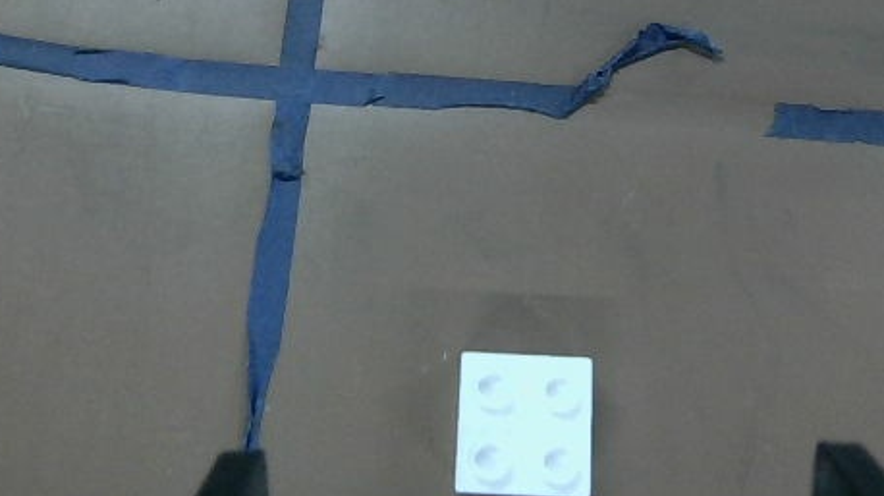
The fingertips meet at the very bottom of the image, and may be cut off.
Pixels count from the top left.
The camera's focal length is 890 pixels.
Along the approach axis only, how far from the fingertips to the white block at (524,406)? Tell me briefly.
It's 5.4 cm.

